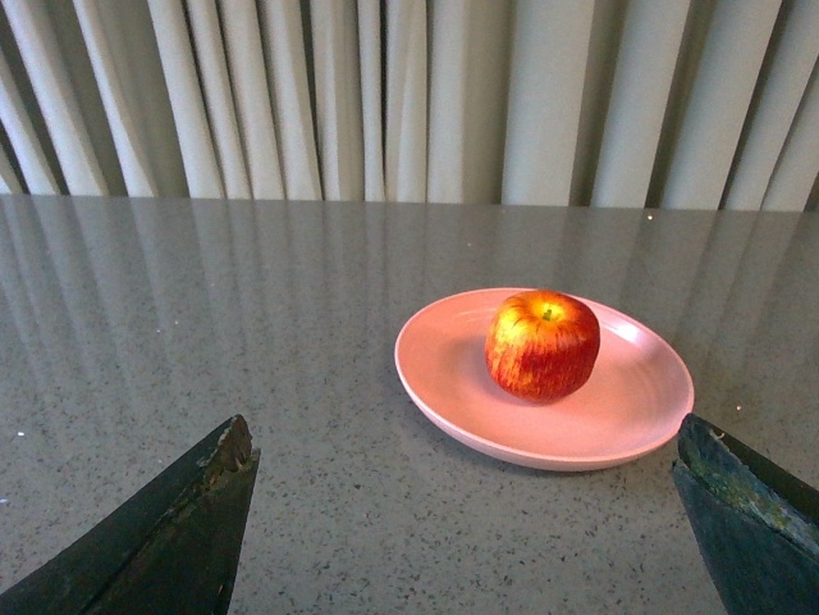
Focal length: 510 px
the apple lateral offset from the jaws (cm) = right: 7
tool tip to the plate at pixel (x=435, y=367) (cm) = 27
the apple depth (from camera) (cm) = 30
